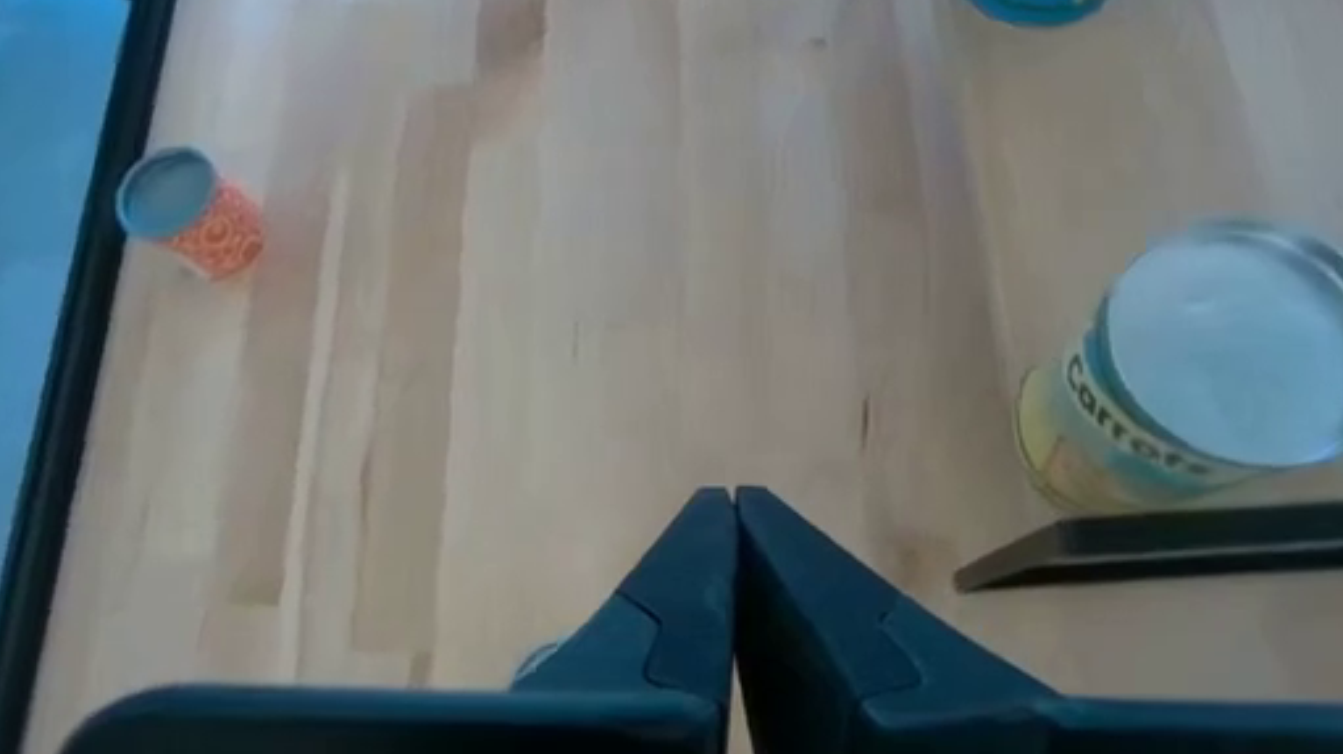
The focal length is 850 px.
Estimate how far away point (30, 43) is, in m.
1.902
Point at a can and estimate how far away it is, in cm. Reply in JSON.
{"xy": [1223, 382], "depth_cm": 21.5}
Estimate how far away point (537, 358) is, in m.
0.507
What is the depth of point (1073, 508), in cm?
28.6
